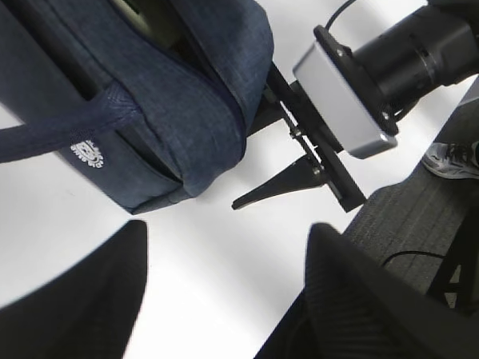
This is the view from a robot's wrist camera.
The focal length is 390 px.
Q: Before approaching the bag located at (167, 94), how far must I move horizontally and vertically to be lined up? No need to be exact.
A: Translate 3 cm to the left and 3 cm up.
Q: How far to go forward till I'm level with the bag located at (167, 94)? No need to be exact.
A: About 8 cm.
